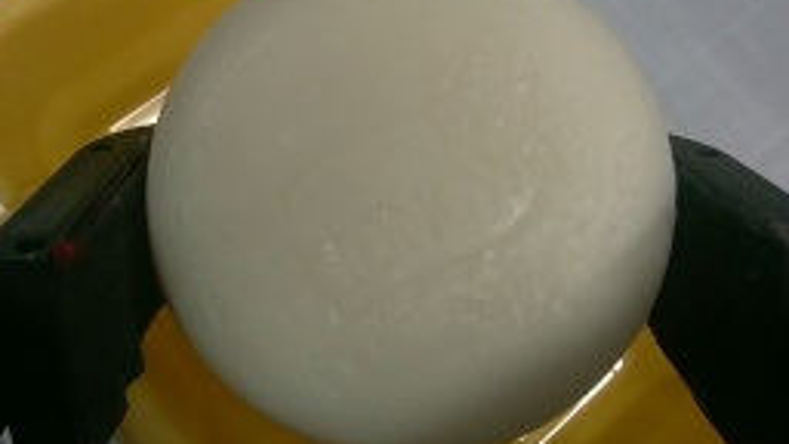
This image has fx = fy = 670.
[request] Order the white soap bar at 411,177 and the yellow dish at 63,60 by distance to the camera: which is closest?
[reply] the white soap bar
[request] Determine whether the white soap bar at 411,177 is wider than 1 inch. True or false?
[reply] true
